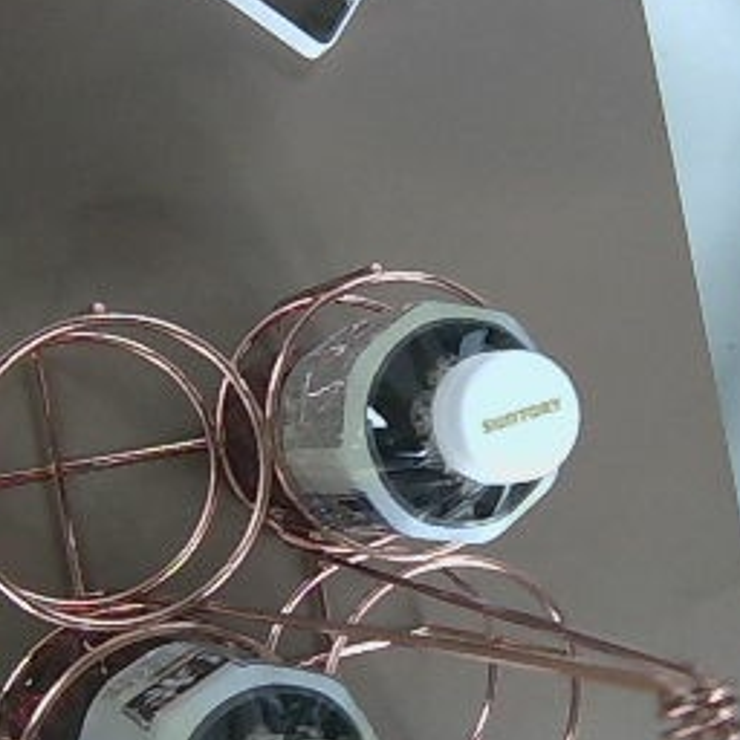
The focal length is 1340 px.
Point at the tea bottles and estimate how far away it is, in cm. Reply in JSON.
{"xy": [469, 417], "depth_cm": 36.0}
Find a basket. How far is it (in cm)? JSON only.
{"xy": [67, 484], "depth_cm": 47.1}
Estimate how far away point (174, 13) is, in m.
0.48
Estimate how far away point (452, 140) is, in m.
0.53
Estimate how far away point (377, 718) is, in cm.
51.5
